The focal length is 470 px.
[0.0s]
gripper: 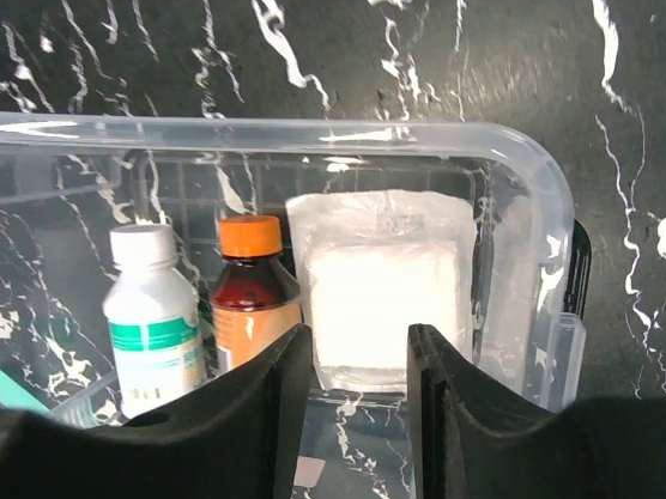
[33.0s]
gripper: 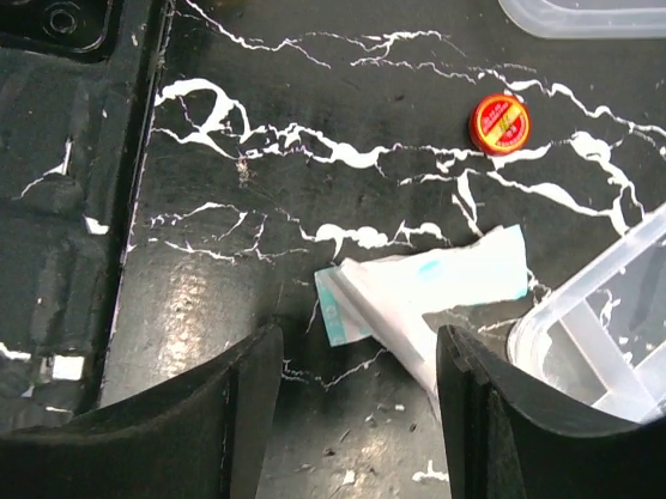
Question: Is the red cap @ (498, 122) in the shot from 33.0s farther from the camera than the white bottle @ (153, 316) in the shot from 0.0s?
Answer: no

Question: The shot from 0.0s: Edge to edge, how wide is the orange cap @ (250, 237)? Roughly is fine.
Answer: 2 cm

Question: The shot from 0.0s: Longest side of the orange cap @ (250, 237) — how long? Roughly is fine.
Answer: 3 cm

